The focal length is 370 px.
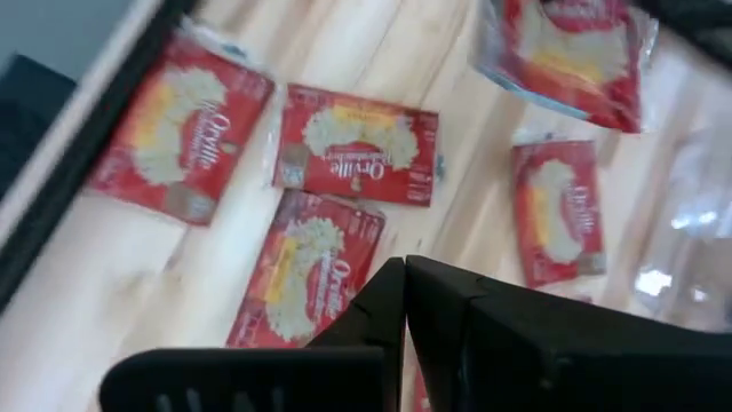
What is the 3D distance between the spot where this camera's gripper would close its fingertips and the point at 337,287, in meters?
0.27

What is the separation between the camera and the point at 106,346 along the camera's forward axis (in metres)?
0.34

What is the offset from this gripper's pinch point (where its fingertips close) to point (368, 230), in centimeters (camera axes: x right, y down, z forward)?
(-1.1, 0.3, 27.2)

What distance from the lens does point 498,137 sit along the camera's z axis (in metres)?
0.44

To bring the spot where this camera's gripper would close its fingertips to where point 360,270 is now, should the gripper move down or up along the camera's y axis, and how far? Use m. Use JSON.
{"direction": "down", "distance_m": 0.043}

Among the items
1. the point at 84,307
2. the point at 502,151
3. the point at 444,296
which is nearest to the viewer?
the point at 444,296

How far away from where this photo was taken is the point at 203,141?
1.177 ft

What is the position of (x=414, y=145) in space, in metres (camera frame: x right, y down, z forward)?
(0.049, -0.068, 0.398)

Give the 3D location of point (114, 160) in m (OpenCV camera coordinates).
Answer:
(-0.237, -0.045, 0.342)

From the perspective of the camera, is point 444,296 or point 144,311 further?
point 144,311

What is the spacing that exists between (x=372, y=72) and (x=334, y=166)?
122mm

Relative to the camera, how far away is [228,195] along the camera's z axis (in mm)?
373

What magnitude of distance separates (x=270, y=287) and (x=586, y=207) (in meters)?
0.37

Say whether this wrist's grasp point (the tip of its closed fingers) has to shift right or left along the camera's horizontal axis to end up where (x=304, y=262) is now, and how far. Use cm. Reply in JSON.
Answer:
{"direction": "left", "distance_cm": 7.3}

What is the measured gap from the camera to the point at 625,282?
448 mm

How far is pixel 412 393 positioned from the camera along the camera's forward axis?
1.274 ft

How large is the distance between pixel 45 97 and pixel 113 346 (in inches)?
17.95

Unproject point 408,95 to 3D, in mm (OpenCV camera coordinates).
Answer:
(45, -129, 421)

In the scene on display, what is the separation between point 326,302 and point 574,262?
290 millimetres

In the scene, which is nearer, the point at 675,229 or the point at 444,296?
the point at 444,296

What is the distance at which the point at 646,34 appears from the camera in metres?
0.49

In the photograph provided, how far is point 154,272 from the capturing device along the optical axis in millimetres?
353

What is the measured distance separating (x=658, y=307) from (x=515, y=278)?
7.89 inches

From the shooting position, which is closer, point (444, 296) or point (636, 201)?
point (444, 296)

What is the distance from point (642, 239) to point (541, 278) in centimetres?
16.0

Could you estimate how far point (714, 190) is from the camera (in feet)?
1.58

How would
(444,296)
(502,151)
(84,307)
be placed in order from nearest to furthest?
(444,296) → (84,307) → (502,151)
